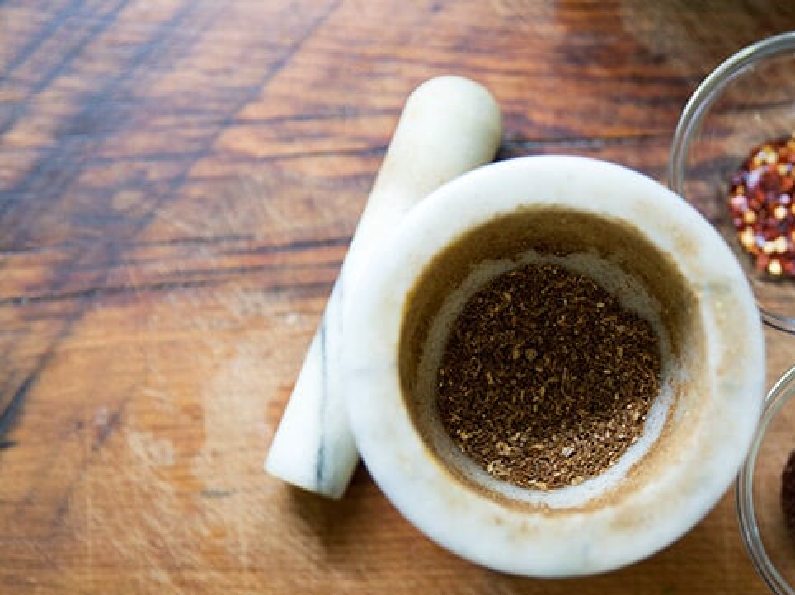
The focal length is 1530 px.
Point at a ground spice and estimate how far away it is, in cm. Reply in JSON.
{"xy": [546, 378], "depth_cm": 40.0}
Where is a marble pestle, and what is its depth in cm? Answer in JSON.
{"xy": [401, 182], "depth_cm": 42.6}
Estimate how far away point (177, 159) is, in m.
0.45
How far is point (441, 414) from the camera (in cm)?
40.0
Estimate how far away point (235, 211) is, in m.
0.45
